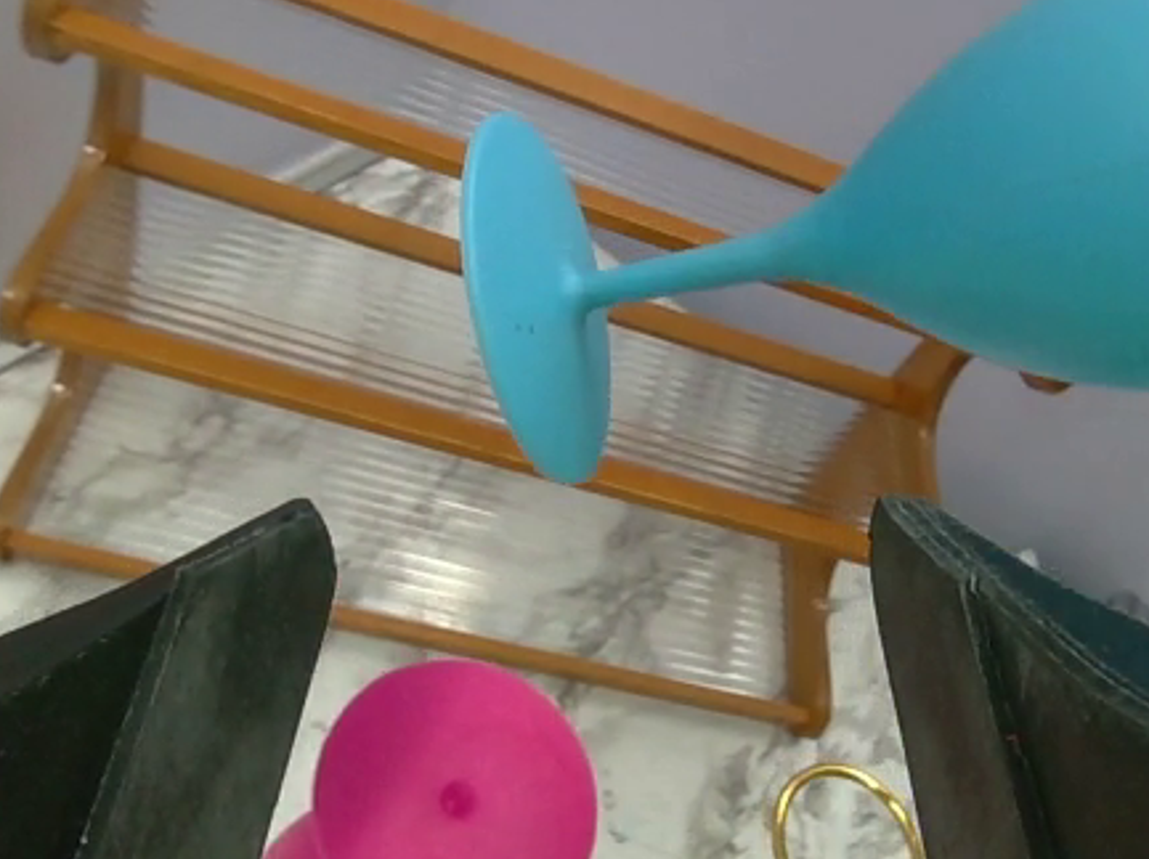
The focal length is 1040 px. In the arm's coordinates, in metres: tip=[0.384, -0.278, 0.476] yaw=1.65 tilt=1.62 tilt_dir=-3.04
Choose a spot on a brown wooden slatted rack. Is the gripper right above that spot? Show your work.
Brown wooden slatted rack: pixel (181, 343)
Where the gripper would land: (384, 857)
Offset right in the picture ≈ -0.112 m
Offset up in the picture ≈ 0.266 m
Picture right, in the arm's axes = (cos(yaw), sin(yaw)) = (cos(1.65), sin(1.65)) = (-0.079, 0.997)
Picture up, in the arm's axes = (-sin(yaw), cos(yaw)) = (-0.997, -0.079)
Move = offset right · picture right + offset up · picture up = -0.112 · (-0.079, 0.997) + 0.266 · (-0.997, -0.079) = (-0.256, -0.133) m
Goal = tip + move = (0.384, -0.278) + (-0.256, -0.133) = (0.128, -0.411) m
Distance to move = √((-0.256)² + (-0.133)²) = 0.288 m
Lined up (within 0.02 m)? 0.288 ≥ 0.02, so no
